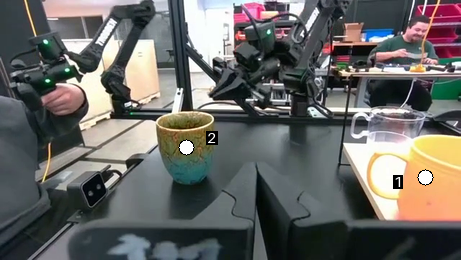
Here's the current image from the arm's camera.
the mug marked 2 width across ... 0.090 m
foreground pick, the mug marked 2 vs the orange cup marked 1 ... the orange cup
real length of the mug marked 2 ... 0.135 m
